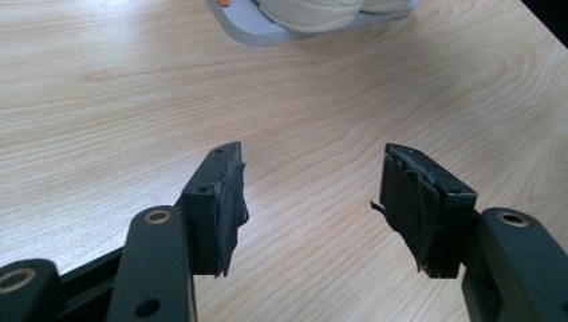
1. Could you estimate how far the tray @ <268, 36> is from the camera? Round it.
22 centimeters
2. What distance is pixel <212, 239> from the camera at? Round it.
7 centimeters
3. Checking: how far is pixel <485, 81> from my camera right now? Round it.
33 centimeters
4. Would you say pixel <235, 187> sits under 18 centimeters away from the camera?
yes
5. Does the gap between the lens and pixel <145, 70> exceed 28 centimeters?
no
